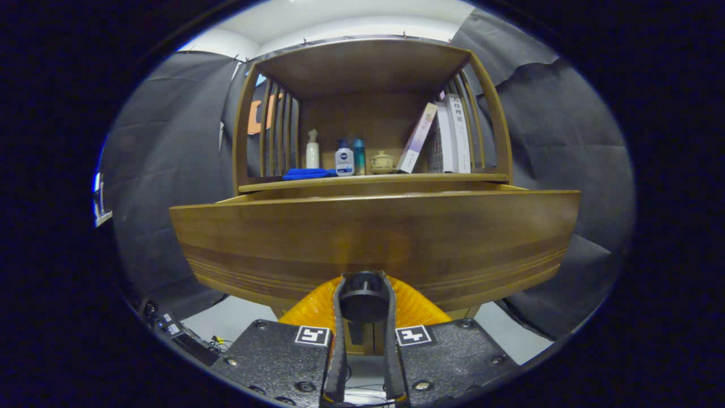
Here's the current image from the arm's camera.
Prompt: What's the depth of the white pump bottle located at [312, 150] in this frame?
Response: 0.563 m

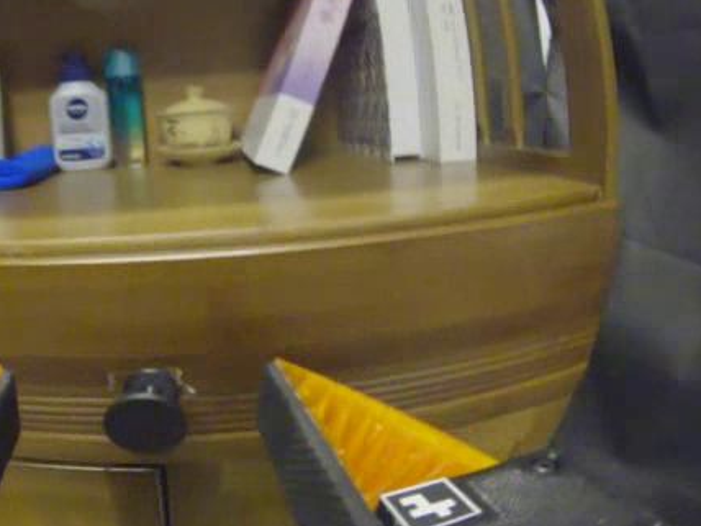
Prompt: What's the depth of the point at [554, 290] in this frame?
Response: 0.298 m

